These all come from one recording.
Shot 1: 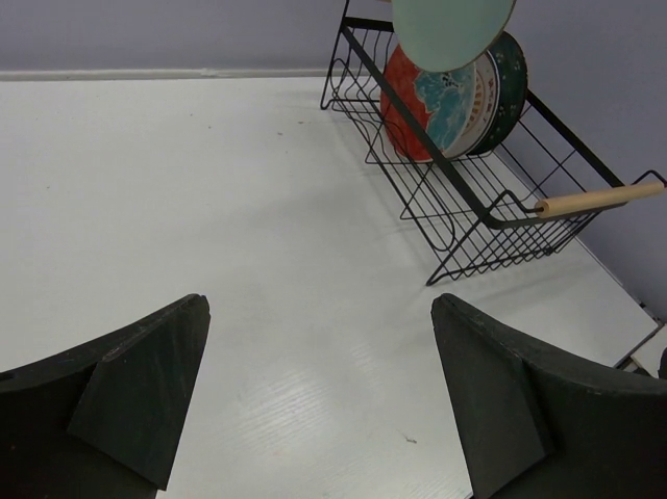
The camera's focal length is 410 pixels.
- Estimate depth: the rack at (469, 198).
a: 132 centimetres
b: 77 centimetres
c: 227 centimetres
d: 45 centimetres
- d
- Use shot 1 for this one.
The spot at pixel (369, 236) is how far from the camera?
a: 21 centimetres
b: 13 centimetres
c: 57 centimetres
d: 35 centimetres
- c
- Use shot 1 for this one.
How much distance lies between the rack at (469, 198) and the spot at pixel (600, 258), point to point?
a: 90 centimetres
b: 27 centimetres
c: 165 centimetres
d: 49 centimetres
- d
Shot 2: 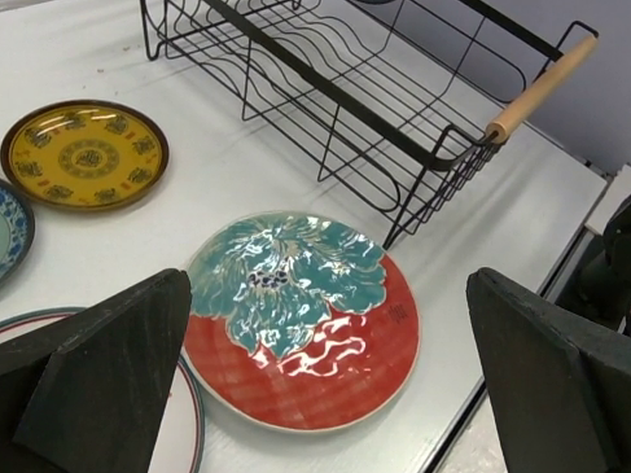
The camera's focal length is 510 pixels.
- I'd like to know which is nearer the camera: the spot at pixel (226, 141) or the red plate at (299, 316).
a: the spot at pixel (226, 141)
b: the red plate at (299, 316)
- b
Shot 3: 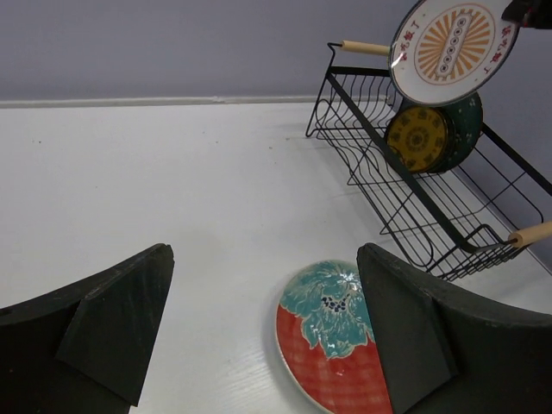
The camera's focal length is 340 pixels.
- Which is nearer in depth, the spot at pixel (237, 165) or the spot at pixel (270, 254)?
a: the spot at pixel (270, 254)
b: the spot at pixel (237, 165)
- a
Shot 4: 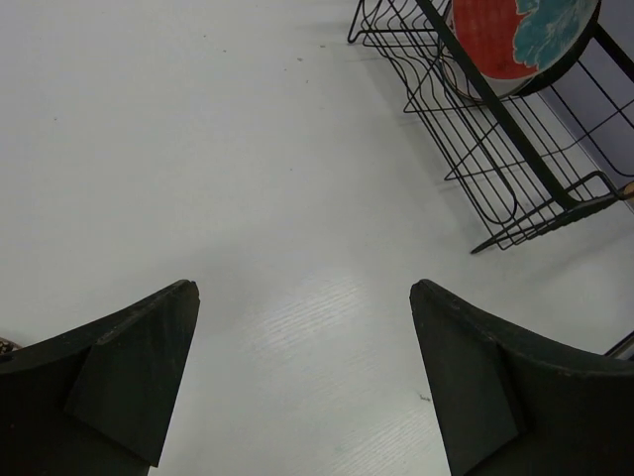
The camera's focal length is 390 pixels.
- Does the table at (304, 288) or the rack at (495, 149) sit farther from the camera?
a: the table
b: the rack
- b
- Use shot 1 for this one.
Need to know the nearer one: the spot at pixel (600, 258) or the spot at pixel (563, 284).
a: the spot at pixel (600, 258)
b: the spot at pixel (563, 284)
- b
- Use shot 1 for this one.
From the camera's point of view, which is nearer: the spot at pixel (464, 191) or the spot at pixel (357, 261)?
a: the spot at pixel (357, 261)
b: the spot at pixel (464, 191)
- b
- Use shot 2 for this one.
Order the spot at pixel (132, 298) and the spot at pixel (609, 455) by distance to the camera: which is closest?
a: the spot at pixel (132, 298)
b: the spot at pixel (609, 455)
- b
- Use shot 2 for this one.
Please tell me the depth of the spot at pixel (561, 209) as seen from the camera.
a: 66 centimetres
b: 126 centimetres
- a
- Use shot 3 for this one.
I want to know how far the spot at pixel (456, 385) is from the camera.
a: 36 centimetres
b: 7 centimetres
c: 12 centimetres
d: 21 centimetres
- b
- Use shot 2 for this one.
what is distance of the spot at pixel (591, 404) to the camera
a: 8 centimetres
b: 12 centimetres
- a
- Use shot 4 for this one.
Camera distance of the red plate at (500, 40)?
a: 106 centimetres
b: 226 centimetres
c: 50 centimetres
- c
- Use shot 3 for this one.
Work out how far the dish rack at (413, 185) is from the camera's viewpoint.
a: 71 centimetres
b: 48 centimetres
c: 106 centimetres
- b
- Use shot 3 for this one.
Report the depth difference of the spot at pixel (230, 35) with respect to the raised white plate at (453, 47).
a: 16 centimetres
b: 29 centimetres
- a
